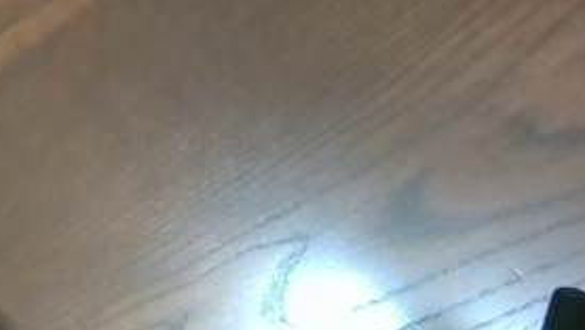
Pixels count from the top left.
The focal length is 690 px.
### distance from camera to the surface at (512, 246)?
roughly 39.4 cm

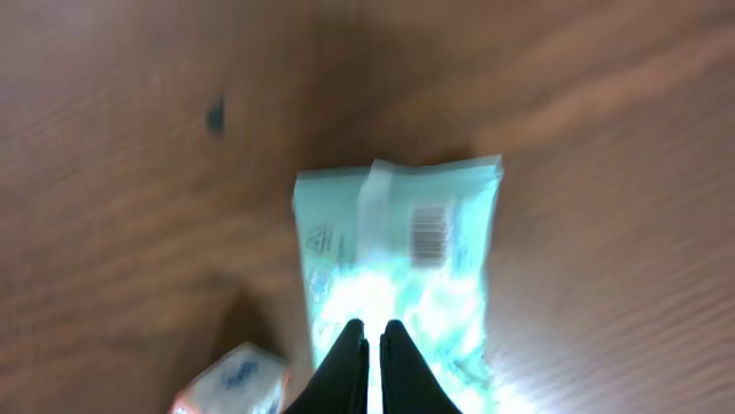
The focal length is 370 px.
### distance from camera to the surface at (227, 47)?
roughly 17.3 cm

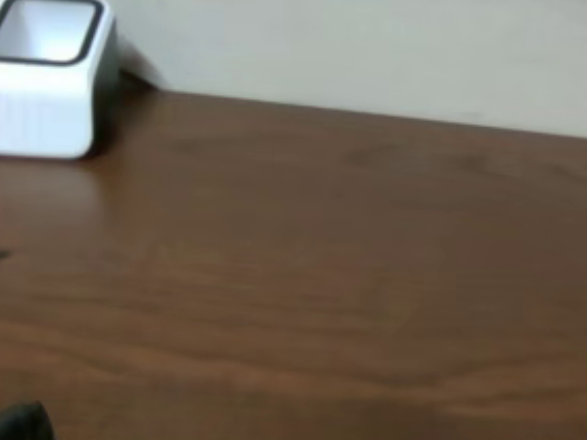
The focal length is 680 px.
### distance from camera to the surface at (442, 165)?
roughly 53.5 cm

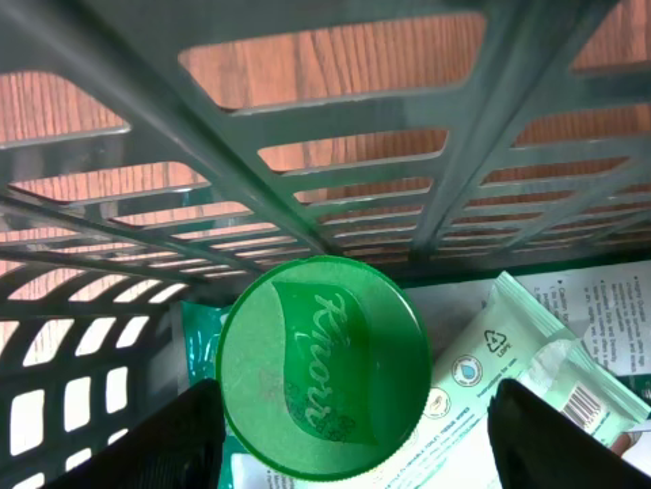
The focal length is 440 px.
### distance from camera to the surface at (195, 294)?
roughly 21.4 cm

